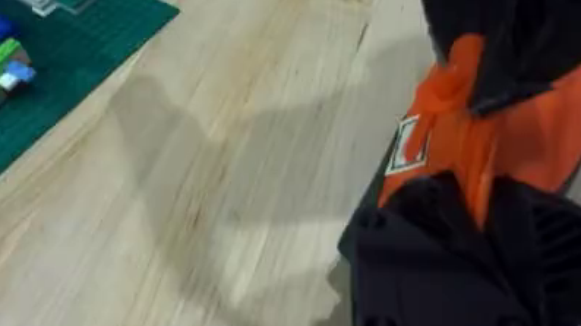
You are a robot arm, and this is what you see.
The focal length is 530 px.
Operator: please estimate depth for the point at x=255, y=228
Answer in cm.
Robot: About 29.6 centimetres
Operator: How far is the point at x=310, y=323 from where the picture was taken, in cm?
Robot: About 26.7 centimetres
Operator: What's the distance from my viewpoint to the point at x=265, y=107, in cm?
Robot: About 34.1 centimetres
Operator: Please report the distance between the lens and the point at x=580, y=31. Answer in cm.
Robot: About 11.3 centimetres
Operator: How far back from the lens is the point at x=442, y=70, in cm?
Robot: About 18.4 centimetres
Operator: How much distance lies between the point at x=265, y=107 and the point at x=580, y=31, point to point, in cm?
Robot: About 24.2 centimetres
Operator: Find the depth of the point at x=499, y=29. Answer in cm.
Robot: About 13.6 centimetres
